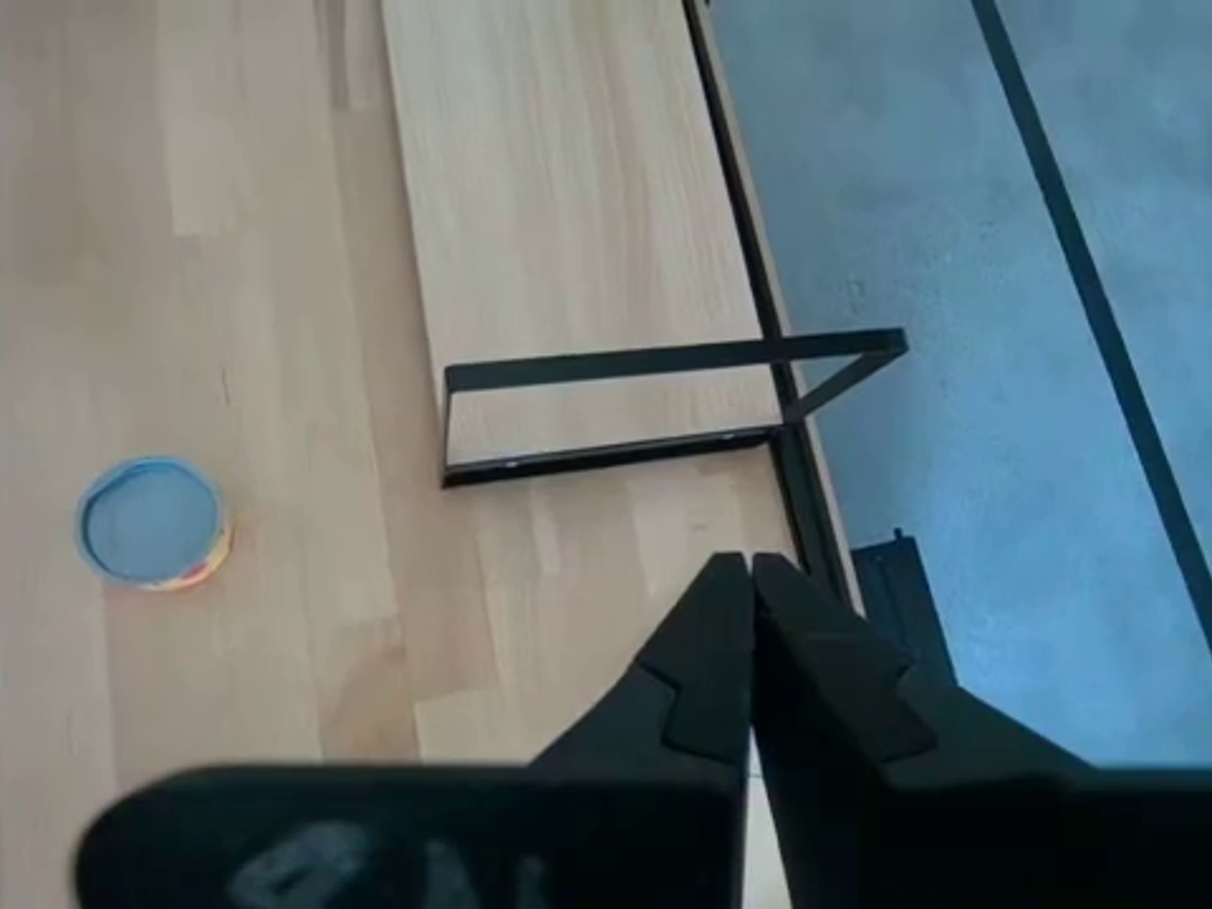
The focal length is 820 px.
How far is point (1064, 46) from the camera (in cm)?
200.2
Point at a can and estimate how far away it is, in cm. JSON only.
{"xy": [155, 518], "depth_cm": 40.2}
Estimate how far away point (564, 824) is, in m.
0.033
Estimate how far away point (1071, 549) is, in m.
1.602
